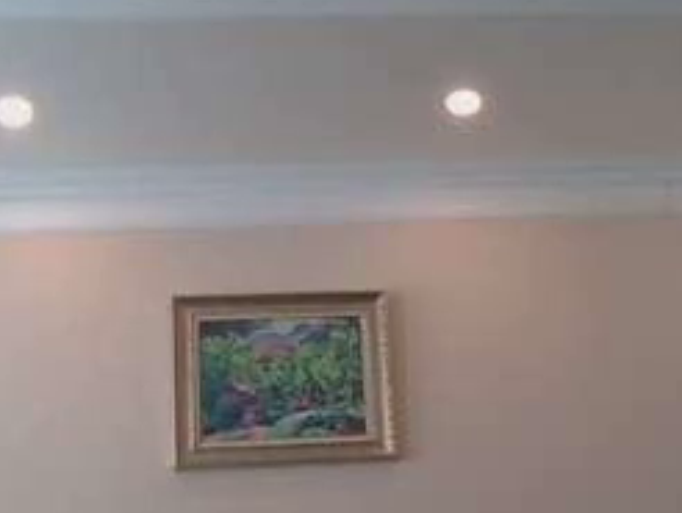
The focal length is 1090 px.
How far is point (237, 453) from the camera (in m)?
3.651
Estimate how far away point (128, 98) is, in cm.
344.9
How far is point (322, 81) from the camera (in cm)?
344.0
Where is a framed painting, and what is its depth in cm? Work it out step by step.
Position in the image: (284, 375)
Edge pixels: (177, 382), (393, 377)
Apparent size = sqrt((393 - 177)^2 + (382 - 377)^2) = 216 px
True size: about 74.1 cm
Distance = focal length * true size / apparent size = 1090 * 74.1 / 216 = 373.9 cm
